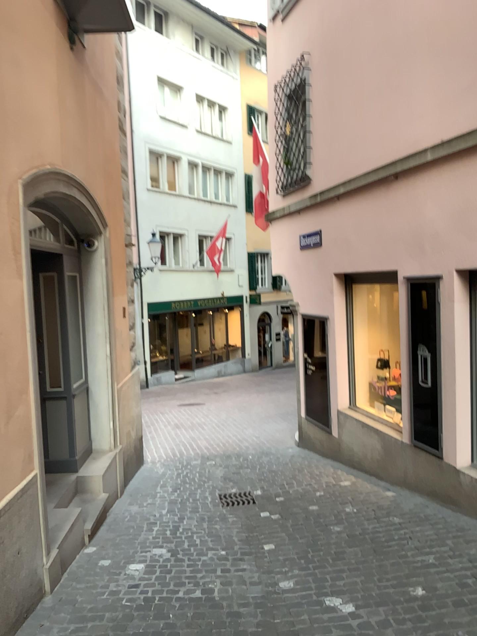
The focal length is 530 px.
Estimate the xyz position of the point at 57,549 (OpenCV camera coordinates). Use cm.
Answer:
(-128, 163, 373)

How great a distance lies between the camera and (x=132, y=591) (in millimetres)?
3441

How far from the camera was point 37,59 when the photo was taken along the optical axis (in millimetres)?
3732

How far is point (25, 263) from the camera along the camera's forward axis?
10.5 ft

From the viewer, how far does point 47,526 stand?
3617mm

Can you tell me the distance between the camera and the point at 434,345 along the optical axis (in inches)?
189

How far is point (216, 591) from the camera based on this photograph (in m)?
3.42

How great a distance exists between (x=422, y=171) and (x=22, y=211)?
11.2 feet

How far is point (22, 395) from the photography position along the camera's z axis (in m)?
3.17

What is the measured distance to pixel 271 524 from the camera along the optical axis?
4.61 meters

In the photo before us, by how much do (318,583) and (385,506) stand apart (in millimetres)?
1605

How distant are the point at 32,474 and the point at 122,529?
1.58 meters

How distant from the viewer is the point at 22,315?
10.5ft

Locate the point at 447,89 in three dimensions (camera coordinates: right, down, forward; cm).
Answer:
(175, -191, 448)

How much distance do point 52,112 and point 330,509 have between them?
162 inches

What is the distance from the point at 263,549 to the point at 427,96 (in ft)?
13.2

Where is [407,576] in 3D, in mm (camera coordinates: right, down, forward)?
(1094, 1695, 3467)
